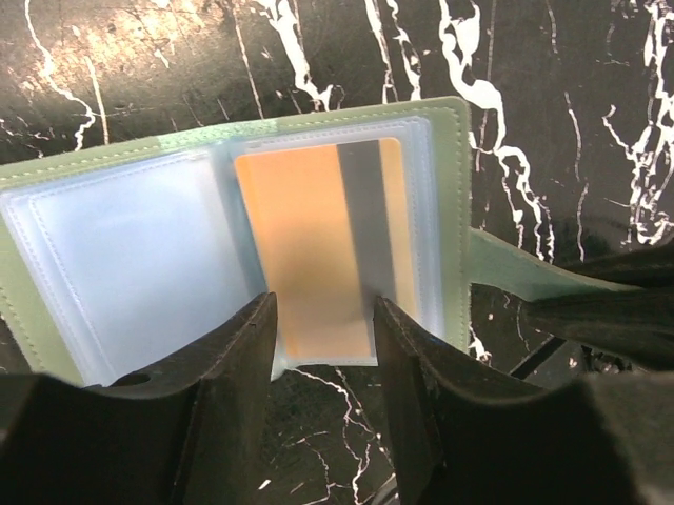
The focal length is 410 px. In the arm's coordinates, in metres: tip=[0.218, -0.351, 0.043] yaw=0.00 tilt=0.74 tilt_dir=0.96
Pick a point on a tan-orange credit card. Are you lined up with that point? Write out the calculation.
Tan-orange credit card: pixel (326, 205)
Going straight down, the gripper lands at: (321, 304)
Gap right in the picture ~ -0.002 m
Gap up in the picture ~ 0.038 m
Picture right, in the arm's axes = (cos(yaw), sin(yaw)) = (cos(0.00), sin(0.00)) = (1.000, 0.000)
Picture up, in the arm's axes = (-sin(yaw), cos(yaw)) = (0.000, 1.000)
Move = gap right * picture right + gap up * picture up = -0.002 * (1.000, 0.000) + 0.038 * (0.000, 1.000) = (-0.002, 0.038) m
New position = tip + move = (0.218, -0.351) + (-0.002, 0.038) = (0.216, -0.313) m
Distance to move = sqrt((-0.002)**2 + 0.038**2) = 0.038 m
Lined up (within 0.02 m)? 0.038 >= 0.02, so no
